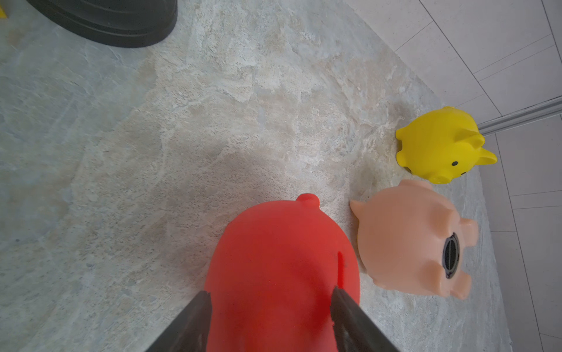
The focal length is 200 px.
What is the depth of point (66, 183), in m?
0.13
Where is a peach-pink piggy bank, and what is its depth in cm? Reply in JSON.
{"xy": [414, 236], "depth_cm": 18.6}
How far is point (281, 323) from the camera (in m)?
0.08
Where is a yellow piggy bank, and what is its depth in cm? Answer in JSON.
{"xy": [442, 138], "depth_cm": 30.3}
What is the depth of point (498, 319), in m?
0.48
